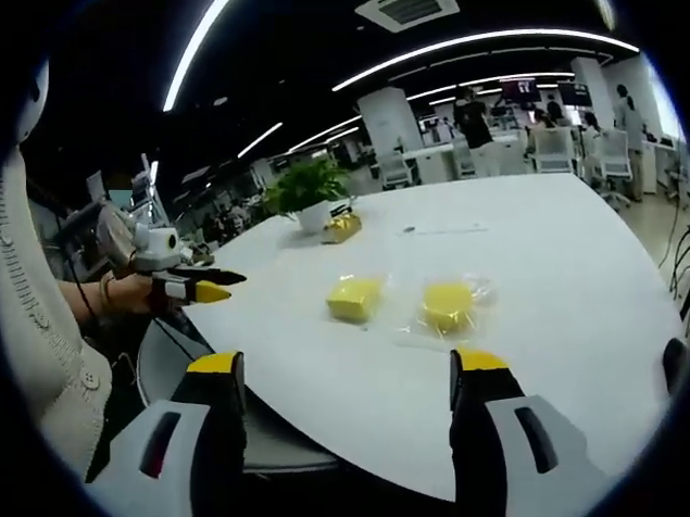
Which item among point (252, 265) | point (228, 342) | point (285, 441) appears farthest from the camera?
point (252, 265)

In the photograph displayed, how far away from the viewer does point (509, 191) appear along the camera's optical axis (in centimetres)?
68.1

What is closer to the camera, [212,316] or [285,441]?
[285,441]

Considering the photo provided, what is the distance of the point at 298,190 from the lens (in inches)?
33.19

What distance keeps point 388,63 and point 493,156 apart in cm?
269.7

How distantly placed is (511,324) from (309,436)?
0.316 m

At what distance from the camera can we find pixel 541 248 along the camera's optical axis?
0.356m

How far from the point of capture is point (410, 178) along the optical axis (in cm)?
329.4

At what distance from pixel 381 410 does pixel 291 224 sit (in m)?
1.361

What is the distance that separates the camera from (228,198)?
529.0cm

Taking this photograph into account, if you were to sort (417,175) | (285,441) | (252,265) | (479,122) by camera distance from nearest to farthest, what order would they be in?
(285,441) → (252,265) → (479,122) → (417,175)

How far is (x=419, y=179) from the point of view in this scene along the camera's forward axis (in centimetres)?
325.0

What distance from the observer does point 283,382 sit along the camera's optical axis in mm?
326

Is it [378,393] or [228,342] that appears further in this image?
[228,342]

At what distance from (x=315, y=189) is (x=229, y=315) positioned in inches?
22.87

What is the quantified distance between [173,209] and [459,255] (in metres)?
6.367

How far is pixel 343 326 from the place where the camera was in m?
0.410

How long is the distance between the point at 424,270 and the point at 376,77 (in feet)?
18.497

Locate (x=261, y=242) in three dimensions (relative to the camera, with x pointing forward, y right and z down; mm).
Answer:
(1302, -498, -93)

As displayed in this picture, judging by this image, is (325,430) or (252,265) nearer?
(325,430)

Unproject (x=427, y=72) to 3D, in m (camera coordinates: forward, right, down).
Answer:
(4.096, 2.092, -4.711)

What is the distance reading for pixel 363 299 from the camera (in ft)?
1.288

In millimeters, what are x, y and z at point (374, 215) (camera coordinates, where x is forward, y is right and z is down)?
(962, 125, -183)
